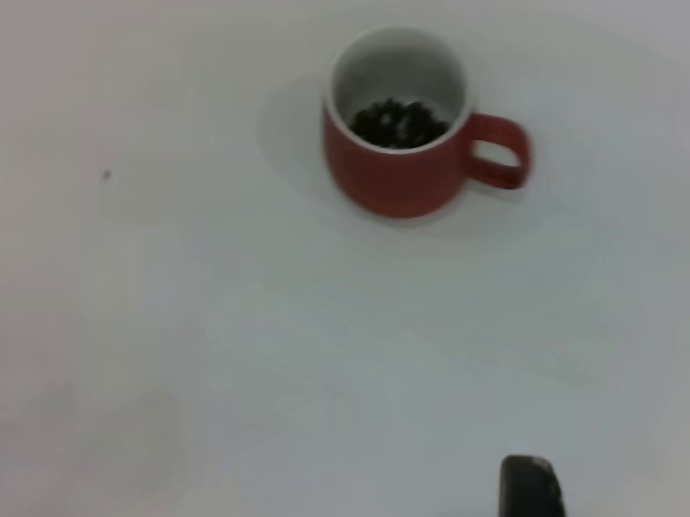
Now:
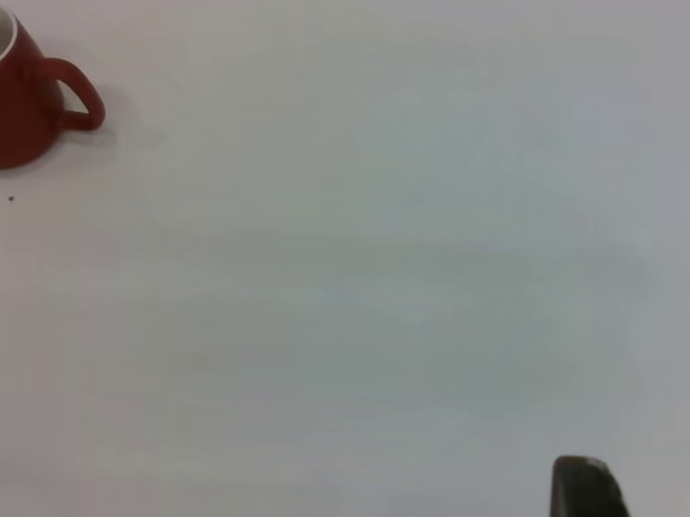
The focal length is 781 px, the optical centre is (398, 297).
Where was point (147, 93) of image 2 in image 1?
[272, 67]
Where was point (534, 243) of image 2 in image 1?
[672, 376]
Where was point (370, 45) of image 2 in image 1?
[545, 57]
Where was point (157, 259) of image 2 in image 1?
[242, 289]
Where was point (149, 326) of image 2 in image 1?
[219, 370]
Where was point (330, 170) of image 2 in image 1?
[457, 219]
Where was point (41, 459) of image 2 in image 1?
[81, 499]
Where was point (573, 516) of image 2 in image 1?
on the gripper
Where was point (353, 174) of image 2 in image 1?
[482, 231]
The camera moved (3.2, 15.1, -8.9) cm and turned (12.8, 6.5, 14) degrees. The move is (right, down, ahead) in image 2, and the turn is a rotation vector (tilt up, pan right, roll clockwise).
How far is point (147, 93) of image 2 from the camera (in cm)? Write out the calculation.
Match in image 1: (272, 67)
Lens distortion: small
Corrected for the turn = (272, 67) rotated by (-12.8, -6.5, -14) degrees = (155, 290)
Shift in y = 290 - 93 = 197 px
Pixels from centre = 290 - 297 = -7 px
Depth = (focal length * move down - pixels from centre * move ahead) / shift = (781 * 15.1 - (-7) * (-8.9)) / 197 = (11793.1 - 62.3) / 197 = 11730.8 / 197 = 59.5 cm
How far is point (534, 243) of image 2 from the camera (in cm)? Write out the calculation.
Match in image 1: (672, 376)
Lens distortion: small
Corrected for the turn = (672, 376) rotated by (-12.8, -6.5, -14) degrees = (617, 492)
Shift in y = 492 - 243 = 249 px
Pixels from centre = 492 - 297 = 195 px
Depth = (focal length * move down - pixels from centre * move ahead) / shift = (781 * 15.1 - 195 * (-8.9)) / 249 = (11793.1 - (-1735.5)) / 249 = 13528.6 / 249 = 54.3 cm
